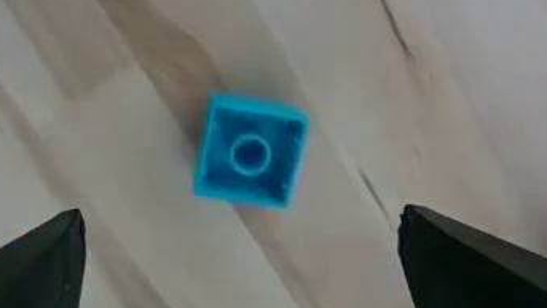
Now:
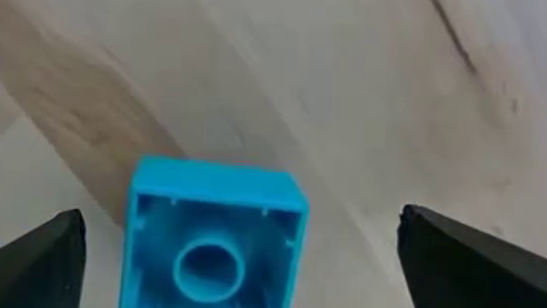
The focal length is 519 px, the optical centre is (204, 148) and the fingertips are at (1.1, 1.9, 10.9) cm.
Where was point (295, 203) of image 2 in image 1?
[302, 118]
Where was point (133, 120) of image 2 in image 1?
[203, 69]
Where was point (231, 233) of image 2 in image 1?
[263, 140]
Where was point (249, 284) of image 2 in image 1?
[272, 164]
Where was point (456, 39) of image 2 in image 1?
[400, 31]
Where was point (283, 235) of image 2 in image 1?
[293, 136]
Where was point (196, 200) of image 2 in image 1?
[247, 114]
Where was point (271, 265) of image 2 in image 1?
[286, 153]
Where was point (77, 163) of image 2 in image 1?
[166, 95]
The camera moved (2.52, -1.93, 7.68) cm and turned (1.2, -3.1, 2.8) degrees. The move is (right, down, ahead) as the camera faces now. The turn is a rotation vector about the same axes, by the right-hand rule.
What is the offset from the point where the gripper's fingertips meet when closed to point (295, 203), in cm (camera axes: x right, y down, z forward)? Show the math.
Match in image 1: (302, 118)
Lens distortion: small
Corrected for the turn = (302, 118) rotated by (-1.2, 3.1, -2.8) degrees = (330, 123)
Disparity in y = 123 - 203 = -80 px
Pixels from centre = 123 - 148 = -25 px
Depth = (focal length * move down - pixels from centre * move ahead) / disparity = (519 * (-1.93) - (-25) * 7.68) / (-80) = (-1001.67 - (-192)) / (-80) = -809.67 / (-80) = 10.1 cm
Right of the camera = (x - centre x) * depth / focal length = (295 - 204) * 10.1 / 519 = 1.8 cm
Down from the camera = (y - centre y) * depth / focal length = (203 - 148) * 10.1 / 519 = 1.1 cm
Offset = (right, down, depth) - fingertips = (1.8, 1.1, 10.1) - (1.1, 1.9, 10.9) = (0.7, -0.8, -0.8) cm
Is that point where the fingertips would close? maybe
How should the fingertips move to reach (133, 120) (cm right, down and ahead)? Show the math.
Match in image 1: (203, 69)
Lens distortion: small
Corrected for the turn = (203, 69) rotated by (-1.2, 3.1, -2.8) degrees = (227, 79)
Disparity in x = 227 - 133 = 94 px
Pixels from centre = 227 - 204 = 23 px
Depth = (focal length * move right - pixels from centre * move ahead) / disparity = (519 * 2.52 - 23 * 7.68) / 94 = (1307.88 - 176.64) / 94 = 1131.24 / 94 = 12.0 cm
Right of the camera = (x - centre x) * depth / focal length = (133 - 204) * 12.0 / 519 = -1.6 cm
Down from the camera = (y - centre y) * depth / focal length = (120 - 148) * 12.0 / 519 = -0.6 cm
Offset = (right, down, depth) - fingertips = (-1.6, -0.6, 12.0) - (1.1, 1.9, 10.9) = (-2.7, -2.5, 1.1) cm
Is that point where the fingertips would close? no
